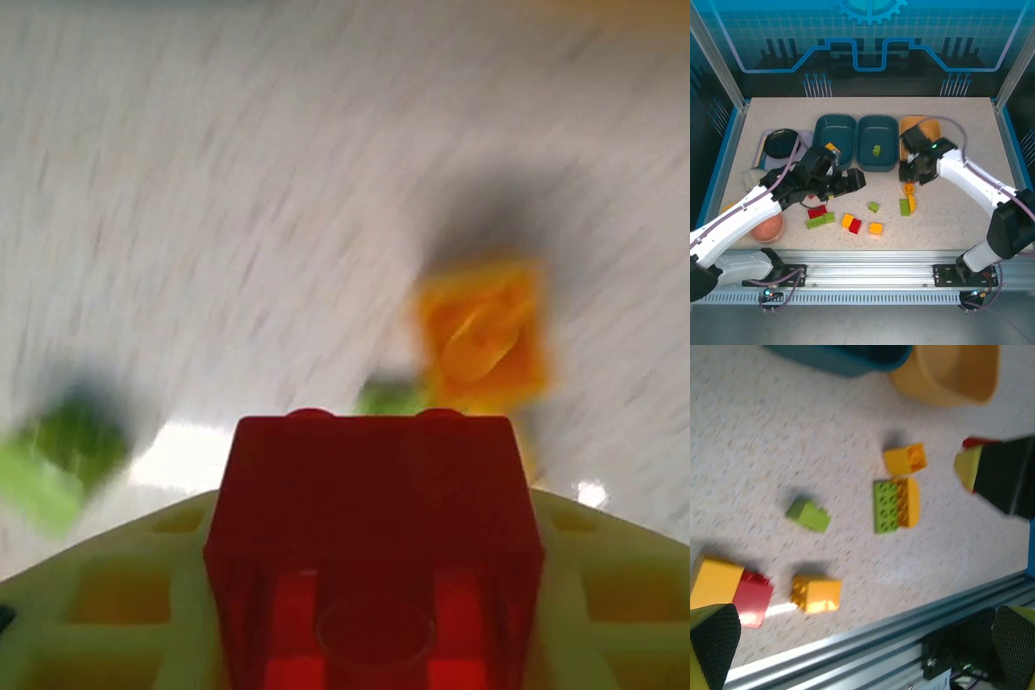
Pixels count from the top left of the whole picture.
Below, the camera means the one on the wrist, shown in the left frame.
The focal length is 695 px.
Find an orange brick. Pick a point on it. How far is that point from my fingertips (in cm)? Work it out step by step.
Where the fingertips would meet: at (379, 529), depth ≈ 9.3 cm
Orange brick: at (482, 328), depth ≈ 17.0 cm
Forward = object depth − fingertip depth = 17.0 − 9.3 = 7.7 cm
Right of the fingertips ≈ 2.6 cm
Down from the fingertips ≈ -2.1 cm
Total distance = √(forward² + right² + down²) = √(7.7² + 2.6² + (-2.1)²) = 8.4 cm
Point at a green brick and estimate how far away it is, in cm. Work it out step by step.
Location: (59, 457)
Edges: (17, 507), (94, 413)
Span in pixels = √((94 − 17)² + (507 − 413)²) = 122 px
Real span ≈ 3.6 cm
Depth = focal length × real span ÷ span in pixels = 695 × 3.6 ÷ 122 = 20.5 cm
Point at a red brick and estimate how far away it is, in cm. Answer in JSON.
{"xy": [375, 514], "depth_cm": 6.8}
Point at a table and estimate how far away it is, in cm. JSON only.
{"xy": [156, 195], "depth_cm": 21.9}
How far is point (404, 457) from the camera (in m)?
0.07
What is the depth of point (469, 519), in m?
0.07
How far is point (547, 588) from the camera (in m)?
0.07
